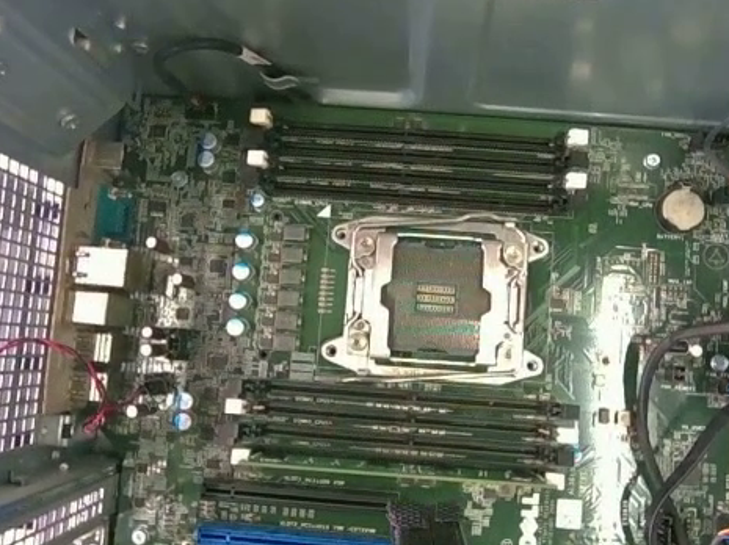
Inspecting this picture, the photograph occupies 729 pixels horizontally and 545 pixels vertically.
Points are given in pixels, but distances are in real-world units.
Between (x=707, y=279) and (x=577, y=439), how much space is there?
0.324 feet

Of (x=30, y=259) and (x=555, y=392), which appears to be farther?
(x=555, y=392)

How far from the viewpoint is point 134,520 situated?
29.0 cm

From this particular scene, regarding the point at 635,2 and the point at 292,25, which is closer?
the point at 635,2

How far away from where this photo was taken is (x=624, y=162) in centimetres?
29.4

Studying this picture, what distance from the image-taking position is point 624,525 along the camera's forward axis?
27.2 cm

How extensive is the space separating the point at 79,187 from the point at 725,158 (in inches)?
11.86

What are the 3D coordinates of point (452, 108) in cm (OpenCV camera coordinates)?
(4.3, -7.9, 30.1)

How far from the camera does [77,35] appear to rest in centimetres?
22.7

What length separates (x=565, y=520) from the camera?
0.274 metres

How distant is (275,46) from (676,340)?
0.218m

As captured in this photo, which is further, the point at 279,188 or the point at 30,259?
the point at 279,188

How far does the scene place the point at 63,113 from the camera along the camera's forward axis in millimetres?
241

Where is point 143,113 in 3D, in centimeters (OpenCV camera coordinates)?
(-11.0, -7.9, 31.7)

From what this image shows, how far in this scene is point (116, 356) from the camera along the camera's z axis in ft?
0.961

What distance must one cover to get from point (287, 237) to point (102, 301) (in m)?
0.087

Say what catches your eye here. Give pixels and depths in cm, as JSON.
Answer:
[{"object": "motherboard", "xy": [620, 306], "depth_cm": 28.5}]

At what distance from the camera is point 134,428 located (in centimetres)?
29.6
